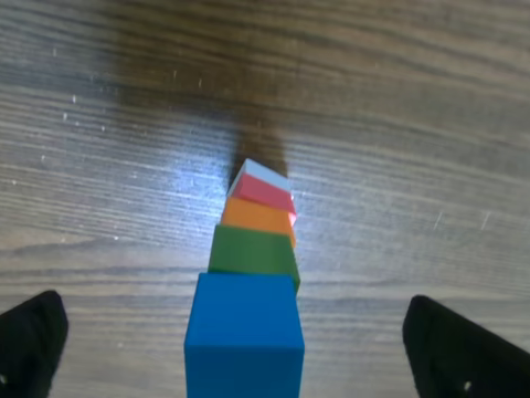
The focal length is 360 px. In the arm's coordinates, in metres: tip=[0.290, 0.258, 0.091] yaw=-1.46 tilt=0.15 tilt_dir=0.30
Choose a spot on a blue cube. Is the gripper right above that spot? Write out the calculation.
Blue cube: at (243, 331)
Where the gripper would land: (233, 313)
Error right in the image ≈ 0.003 m
Error up in the image ≈ 0.005 m, after correcting for the viewing angle (in raw pixels, the point is below the landing spot)
Image right, in the arm's axes = (cos(yaw), sin(yaw)) = (cos(-1.46), sin(-1.46)) = (0.111, -0.994)
Image up, in the arm's axes = (-sin(yaw), cos(yaw)) = (0.994, 0.111)
Move = error right * image right + error up * image up = 0.003 * (0.111, -0.994) + 0.005 * (0.994, 0.111) = (0.005, -0.002) m
Goal = tip + move = (0.290, 0.258) + (0.005, -0.002) = (0.295, 0.256) m
Distance to move = sqrt(0.005^2 + (-0.002)^2) = 0.005 m
Lined up (within 0.02 m)? 0.005 < 0.02, so yes
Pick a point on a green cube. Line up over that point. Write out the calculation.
Green cube: at (254, 249)
Where the gripper would land: (233, 313)
Error right in the image ≈ 0.005 m
Error up in the image ≈ 0.009 m
Image right, in the arm's axes = (cos(yaw), sin(yaw)) = (cos(-1.46), sin(-1.46)) = (0.111, -0.994)
Image up, in the arm's axes = (-sin(yaw), cos(yaw)) = (0.994, 0.111)
Move = error right * image right + error up * image up = 0.005 * (0.111, -0.994) + 0.009 * (0.994, 0.111) = (0.010, -0.004) m
Goal = tip + move = (0.290, 0.258) + (0.010, -0.004) = (0.300, 0.254) m
Distance to move = sqrt(0.010^2 + (-0.004)^2) = 0.011 m
Lined up already (within 0.02 m)? 0.011 < 0.02, so yes
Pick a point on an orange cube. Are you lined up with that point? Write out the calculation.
Orange cube: at (257, 216)
Where the gripper would land: (233, 313)
Error right in the image ≈ 0.006 m
Error up in the image ≈ 0.012 m
Image right, in the arm's axes = (cos(yaw), sin(yaw)) = (cos(-1.46), sin(-1.46)) = (0.111, -0.994)
Image up, in the arm's axes = (-sin(yaw), cos(yaw)) = (0.994, 0.111)
Move = error right * image right + error up * image up = 0.006 * (0.111, -0.994) + 0.012 * (0.994, 0.111) = (0.013, -0.005) m
Goal = tip + move = (0.290, 0.258) + (0.013, -0.005) = (0.303, 0.253) m
Distance to move = sqrt(0.013^2 + (-0.005)^2) = 0.014 m
Lined up (within 0.02 m)? 0.014 < 0.02, so yes
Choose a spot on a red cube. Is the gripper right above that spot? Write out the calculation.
Red cube: at (265, 190)
Where the gripper would land: (233, 313)
Error right in the image ≈ 0.010 m
Error up in the image ≈ 0.013 m
Image right, in the arm's axes = (cos(yaw), sin(yaw)) = (cos(-1.46), sin(-1.46)) = (0.111, -0.994)
Image up, in the arm's axes = (-sin(yaw), cos(yaw)) = (0.994, 0.111)
Move = error right * image right + error up * image up = 0.010 * (0.111, -0.994) + 0.013 * (0.994, 0.111) = (0.014, -0.008) m
Goal = tip + move = (0.290, 0.258) + (0.014, -0.008) = (0.304, 0.250) m
Distance to move = sqrt(0.014^2 + (-0.008)^2) = 0.016 m
Lined up (within 0.02 m)? 0.016 < 0.02, so yes
